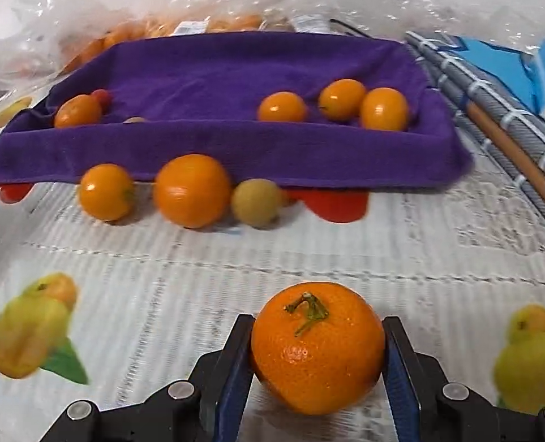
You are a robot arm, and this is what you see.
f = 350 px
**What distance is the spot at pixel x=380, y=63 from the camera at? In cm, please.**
29.6 centimeters.

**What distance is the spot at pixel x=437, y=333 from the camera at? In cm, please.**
13.1 centimeters.

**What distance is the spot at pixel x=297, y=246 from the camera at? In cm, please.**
17.0 centimeters.

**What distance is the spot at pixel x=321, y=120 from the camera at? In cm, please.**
24.0 centimeters.

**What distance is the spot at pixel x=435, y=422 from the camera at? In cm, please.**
6.0 centimeters.

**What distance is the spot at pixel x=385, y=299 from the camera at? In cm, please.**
14.5 centimeters.

